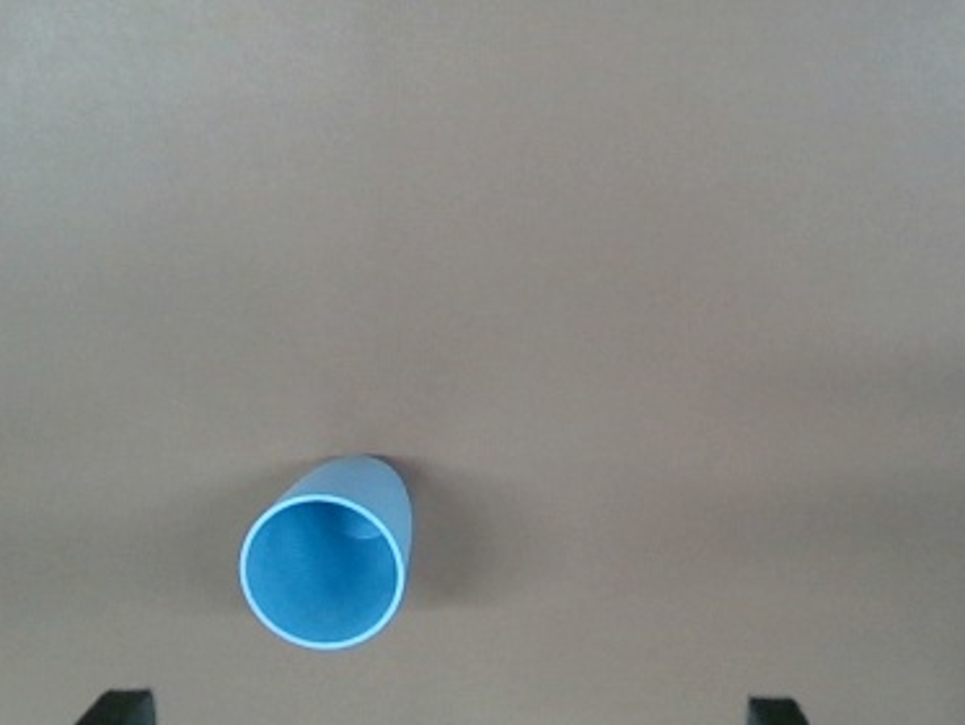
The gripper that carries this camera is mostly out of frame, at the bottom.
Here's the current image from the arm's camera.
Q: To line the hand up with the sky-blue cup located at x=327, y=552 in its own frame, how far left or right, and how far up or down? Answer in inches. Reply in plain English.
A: Shift 3.7 inches left and 3.6 inches down.
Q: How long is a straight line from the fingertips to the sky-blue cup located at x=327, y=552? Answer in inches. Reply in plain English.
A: Around 15.6 inches, I'd say.
